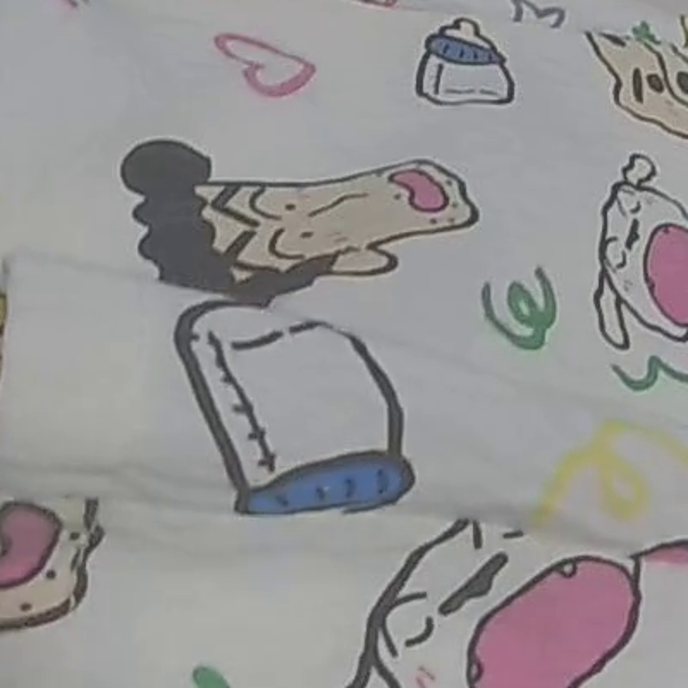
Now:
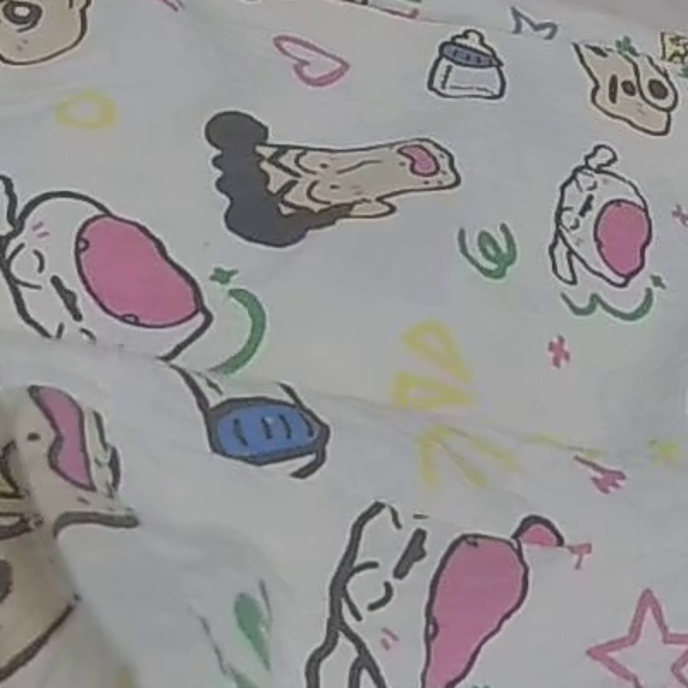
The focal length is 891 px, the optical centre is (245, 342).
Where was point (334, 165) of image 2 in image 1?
[304, 205]
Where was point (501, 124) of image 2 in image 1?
[516, 136]
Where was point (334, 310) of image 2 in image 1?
[324, 416]
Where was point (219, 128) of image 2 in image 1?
[141, 165]
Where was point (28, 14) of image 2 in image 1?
out of view
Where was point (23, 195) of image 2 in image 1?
out of view
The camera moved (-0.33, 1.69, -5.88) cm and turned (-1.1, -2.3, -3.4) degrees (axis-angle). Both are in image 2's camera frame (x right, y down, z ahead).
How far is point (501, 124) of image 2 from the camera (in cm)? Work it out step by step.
In image 1: (516, 136)
Lens distortion: too large to triangulate
Estimated depth: about 24.0 cm
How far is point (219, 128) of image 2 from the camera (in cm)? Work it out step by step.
In image 1: (141, 165)
Lens distortion: small
Without the rotation = (141, 165) rotated by (1.1, 2.3, 3.4) degrees = (188, 143)
Parallax in x = 188 - 219 = -31 px
Pixels from centre = 188 - 245 = -57 px
Depth = (focal length * move right - pixels from centre * move ahead) / parallax = (891 * (-0.33) - (-57) * (-5.88)) / (-31) = (-294.03 - 335.16) / (-31) = -629.19 / (-31) = 20.3 cm
